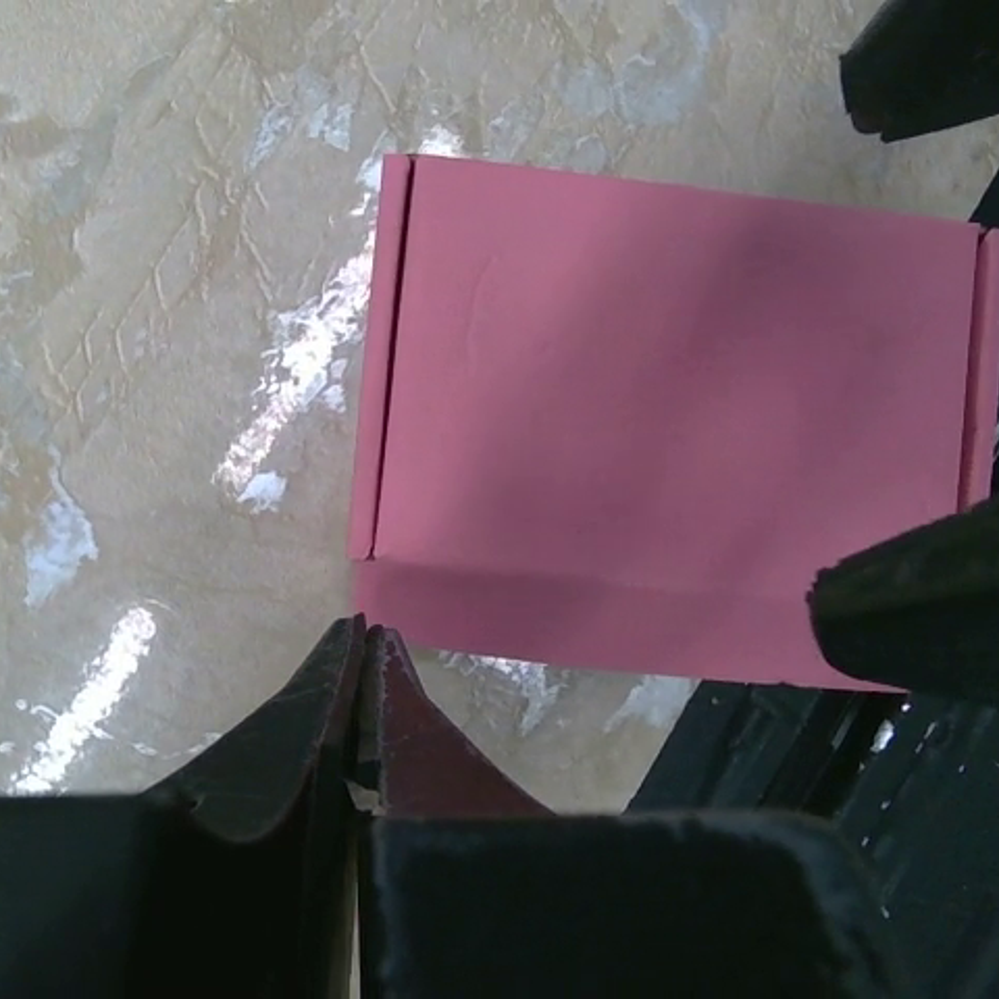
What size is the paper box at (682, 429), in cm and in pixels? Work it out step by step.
Actual span ≈ 12.6 cm
Opposite edges: (363, 398), (988, 460)
Apparent span = √((988 − 363)² + (460 − 398)²) = 628 px
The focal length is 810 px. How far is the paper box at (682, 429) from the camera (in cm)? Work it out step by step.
Depth = focal length × actual span ÷ apparent span = 810 × 12.6 ÷ 628 = 16.3 cm
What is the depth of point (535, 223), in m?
0.160
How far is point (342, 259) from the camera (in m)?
0.184
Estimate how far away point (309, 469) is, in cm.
18.3
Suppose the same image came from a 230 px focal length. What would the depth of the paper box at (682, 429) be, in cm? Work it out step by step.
Depth = focal length × actual span ÷ apparent span = 230 × 12.6 ÷ 628 = 4.6 cm
